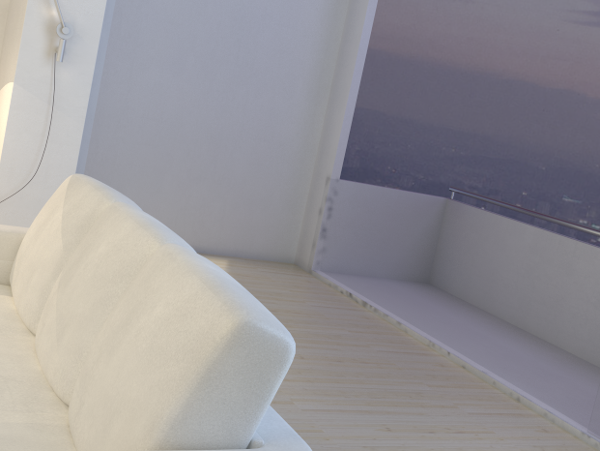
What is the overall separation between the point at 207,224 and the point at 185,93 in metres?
1.02

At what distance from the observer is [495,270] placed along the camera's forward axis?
256 inches

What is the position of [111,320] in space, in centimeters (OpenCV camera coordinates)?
(-46, 23, 216)

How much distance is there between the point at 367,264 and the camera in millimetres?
6987

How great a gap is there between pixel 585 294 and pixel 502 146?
161 inches

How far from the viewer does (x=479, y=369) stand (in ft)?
15.8

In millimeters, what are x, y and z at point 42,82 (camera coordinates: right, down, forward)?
(-1223, -679, 4170)

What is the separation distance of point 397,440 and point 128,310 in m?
1.81

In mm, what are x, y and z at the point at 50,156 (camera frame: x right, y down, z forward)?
(-1207, -337, 4261)

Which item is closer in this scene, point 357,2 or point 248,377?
point 248,377

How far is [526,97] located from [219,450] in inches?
326

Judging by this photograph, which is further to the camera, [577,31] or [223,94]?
[577,31]

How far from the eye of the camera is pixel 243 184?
6.75 meters

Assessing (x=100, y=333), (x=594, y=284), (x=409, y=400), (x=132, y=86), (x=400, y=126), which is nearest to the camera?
(x=100, y=333)

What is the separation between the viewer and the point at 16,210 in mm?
4251

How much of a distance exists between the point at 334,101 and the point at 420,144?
3.27m

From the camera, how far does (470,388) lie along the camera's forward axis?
4521 millimetres

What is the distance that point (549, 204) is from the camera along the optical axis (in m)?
9.27

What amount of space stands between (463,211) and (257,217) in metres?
1.68

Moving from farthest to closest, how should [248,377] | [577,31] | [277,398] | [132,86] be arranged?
[577,31] → [132,86] → [277,398] → [248,377]

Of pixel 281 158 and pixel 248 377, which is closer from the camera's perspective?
pixel 248 377

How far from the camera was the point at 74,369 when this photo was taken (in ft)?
7.51

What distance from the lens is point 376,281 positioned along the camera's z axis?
686 cm
